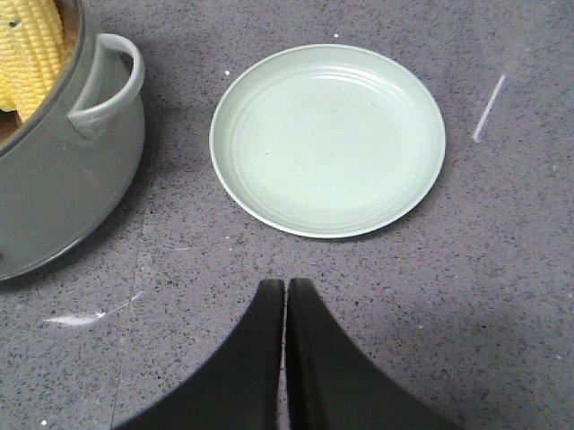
Input: What's the left-right, up-down, front-back correction to get the jaws on the corn at <30, 22> (millimeters)? Return JSON. Positive means right and up and forward.
Output: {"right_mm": -164, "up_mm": 74, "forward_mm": 215}
Input: Is the plate at <327, 141> right of the gripper or left of it? Return JSON.
Output: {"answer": "right"}
Input: How far forward along the gripper's pointing direction does the plate at <327, 141> sit relative to the gripper's fingertips (millimeters)? Return JSON.
Output: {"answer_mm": 288}
